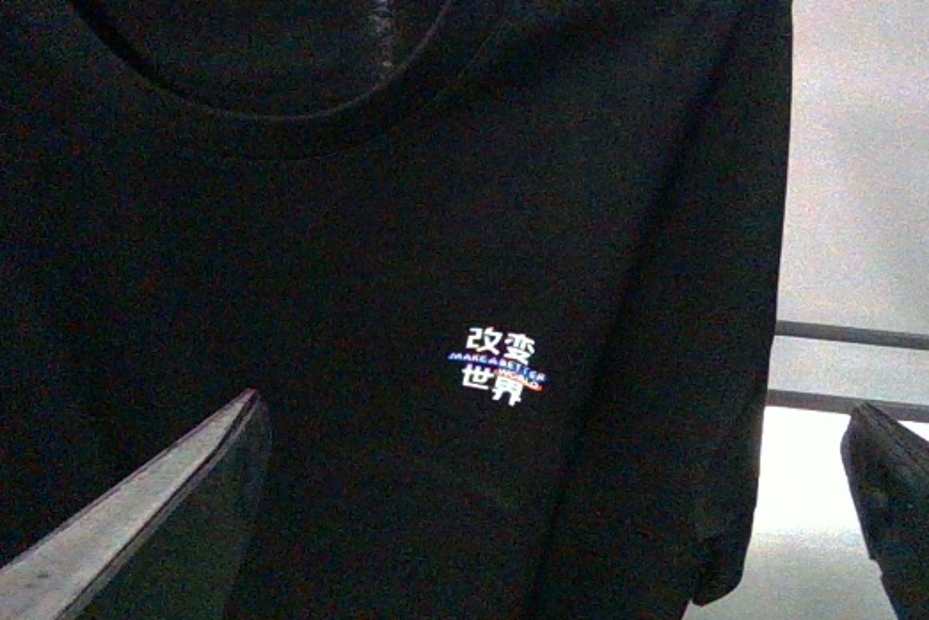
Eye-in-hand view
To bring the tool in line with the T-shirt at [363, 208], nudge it left.
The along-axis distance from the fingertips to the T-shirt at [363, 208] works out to 17 centimetres.
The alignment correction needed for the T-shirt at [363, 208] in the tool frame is 5 centimetres to the left and 4 centimetres down.
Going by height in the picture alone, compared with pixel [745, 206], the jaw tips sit lower.
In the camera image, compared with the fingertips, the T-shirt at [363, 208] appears higher.
